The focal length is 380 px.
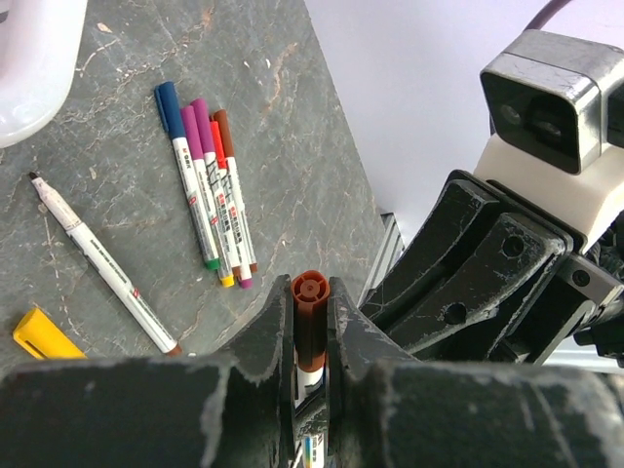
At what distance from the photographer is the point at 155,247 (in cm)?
24.9

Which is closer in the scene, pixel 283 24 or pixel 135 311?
pixel 135 311

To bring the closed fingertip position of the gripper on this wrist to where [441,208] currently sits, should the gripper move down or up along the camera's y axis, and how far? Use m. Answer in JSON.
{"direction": "up", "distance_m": 0.030}

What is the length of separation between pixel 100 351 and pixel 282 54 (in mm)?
387

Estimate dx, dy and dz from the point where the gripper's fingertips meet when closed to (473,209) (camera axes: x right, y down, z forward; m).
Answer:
(0.064, -0.029, 0.002)

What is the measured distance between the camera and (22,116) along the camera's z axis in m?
0.096

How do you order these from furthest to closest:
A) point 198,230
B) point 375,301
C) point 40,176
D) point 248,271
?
point 248,271 > point 198,230 > point 40,176 > point 375,301

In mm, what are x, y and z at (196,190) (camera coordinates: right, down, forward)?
(-89, -31, 278)

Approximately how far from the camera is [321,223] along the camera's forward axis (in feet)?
1.534

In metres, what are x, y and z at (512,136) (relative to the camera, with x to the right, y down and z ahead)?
(0.081, -0.040, 0.157)

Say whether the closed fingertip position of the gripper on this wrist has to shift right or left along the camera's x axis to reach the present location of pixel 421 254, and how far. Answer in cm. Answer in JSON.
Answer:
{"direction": "right", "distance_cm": 4.6}

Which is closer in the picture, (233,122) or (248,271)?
(248,271)

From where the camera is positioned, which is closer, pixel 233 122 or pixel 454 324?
pixel 454 324

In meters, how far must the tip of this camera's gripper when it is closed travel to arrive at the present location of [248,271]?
0.174

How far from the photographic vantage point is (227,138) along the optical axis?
1.048 feet

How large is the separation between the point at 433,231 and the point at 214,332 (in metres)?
0.189

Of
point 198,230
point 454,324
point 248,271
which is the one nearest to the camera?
point 454,324

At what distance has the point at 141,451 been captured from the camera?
0.030 metres

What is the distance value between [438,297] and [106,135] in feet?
0.703

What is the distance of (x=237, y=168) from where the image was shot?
34.2 cm

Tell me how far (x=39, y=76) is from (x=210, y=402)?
109mm

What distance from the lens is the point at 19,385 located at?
0.107 ft

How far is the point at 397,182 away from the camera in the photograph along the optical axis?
686 millimetres

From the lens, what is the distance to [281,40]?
46.4 cm

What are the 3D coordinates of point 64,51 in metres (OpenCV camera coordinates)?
(-0.073, -0.052, 0.108)

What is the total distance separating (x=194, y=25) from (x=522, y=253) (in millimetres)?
321

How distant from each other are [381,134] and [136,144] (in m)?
0.472
